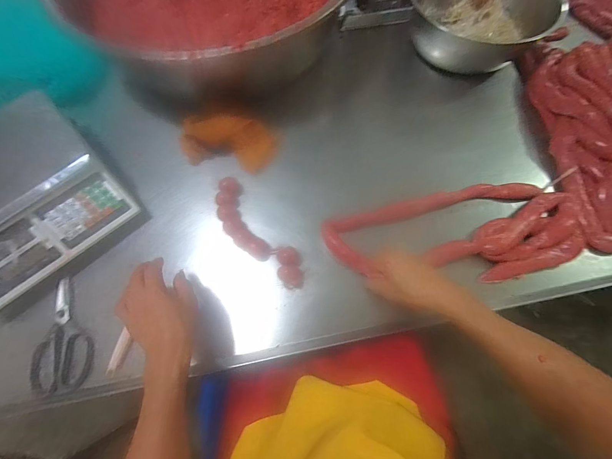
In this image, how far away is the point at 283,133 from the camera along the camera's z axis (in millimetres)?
616

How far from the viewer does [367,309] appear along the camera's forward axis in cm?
46.9

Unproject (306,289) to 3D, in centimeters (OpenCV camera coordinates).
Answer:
(0.0, 10.7, 47.6)

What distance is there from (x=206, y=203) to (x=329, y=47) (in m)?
0.493

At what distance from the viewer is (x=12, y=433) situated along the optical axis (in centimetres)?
92.7

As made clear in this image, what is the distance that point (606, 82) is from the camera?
51.6 cm

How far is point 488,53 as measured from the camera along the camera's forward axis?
0.606 meters

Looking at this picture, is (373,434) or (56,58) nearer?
(373,434)

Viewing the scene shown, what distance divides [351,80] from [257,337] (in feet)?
2.269

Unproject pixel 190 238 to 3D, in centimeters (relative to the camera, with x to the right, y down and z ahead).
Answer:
(-22.7, 1.8, 52.4)

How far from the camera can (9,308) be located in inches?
17.24

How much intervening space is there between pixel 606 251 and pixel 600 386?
0.368 m

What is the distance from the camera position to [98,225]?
1.580 ft

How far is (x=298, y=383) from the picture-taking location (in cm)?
43.3

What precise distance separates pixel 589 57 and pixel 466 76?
22.6cm

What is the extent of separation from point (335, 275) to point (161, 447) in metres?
0.324

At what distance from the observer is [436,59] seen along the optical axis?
65.3 centimetres

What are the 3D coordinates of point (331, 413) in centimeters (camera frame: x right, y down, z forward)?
(3.6, 26.4, 38.2)

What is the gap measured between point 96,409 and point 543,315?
2.077m

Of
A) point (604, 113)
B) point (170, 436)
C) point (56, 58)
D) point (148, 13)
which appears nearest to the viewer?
point (170, 436)

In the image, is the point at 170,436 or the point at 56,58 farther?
the point at 56,58

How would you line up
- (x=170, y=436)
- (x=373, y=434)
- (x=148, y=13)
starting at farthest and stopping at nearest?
(x=148, y=13), (x=373, y=434), (x=170, y=436)

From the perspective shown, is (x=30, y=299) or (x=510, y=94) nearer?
(x=30, y=299)
